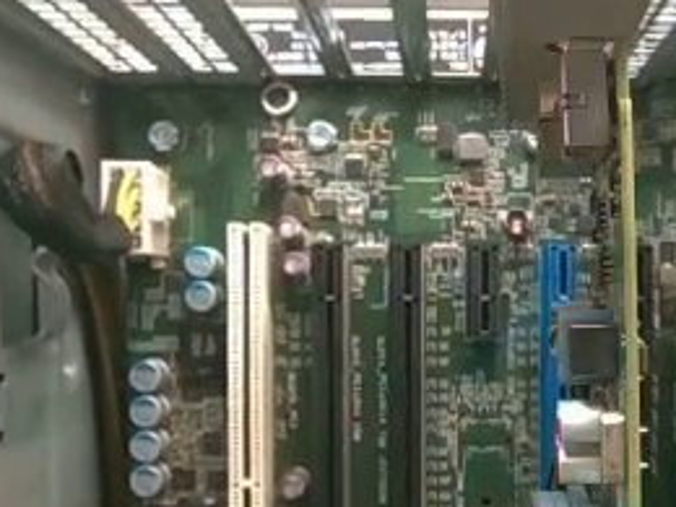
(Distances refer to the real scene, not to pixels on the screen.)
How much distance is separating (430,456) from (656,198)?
0.094 m

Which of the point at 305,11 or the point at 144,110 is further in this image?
the point at 144,110

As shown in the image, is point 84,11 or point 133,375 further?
point 133,375

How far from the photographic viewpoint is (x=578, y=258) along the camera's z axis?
27.2cm

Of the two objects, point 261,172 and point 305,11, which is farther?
point 261,172

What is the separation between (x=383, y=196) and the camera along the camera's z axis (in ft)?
0.926

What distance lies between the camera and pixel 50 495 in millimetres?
254

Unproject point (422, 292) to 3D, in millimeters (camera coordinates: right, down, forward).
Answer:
(23, 11, 277)

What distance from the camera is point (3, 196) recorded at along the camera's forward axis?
22.6cm

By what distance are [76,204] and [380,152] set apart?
82mm

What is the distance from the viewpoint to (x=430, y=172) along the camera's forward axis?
0.281m

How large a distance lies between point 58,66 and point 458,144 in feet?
0.330

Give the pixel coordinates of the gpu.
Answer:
(596, 484)

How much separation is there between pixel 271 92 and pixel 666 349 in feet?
0.419

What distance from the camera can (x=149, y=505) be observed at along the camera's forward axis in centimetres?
28.1

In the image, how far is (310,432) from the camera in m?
0.279

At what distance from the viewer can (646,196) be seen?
0.274 m

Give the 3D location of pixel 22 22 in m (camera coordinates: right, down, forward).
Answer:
(-0.064, -0.048, 0.234)
